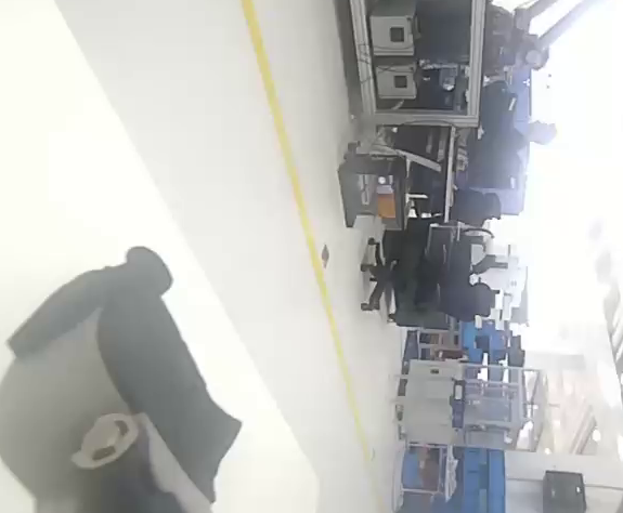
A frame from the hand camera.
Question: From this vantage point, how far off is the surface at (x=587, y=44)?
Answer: approximately 740 centimetres

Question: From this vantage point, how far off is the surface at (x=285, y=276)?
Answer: approximately 253 centimetres

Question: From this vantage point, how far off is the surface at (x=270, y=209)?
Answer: approximately 235 centimetres

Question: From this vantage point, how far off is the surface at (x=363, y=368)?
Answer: approximately 427 centimetres

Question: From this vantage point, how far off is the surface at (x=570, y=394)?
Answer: approximately 727 centimetres

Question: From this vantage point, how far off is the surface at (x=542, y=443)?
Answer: approximately 703 centimetres

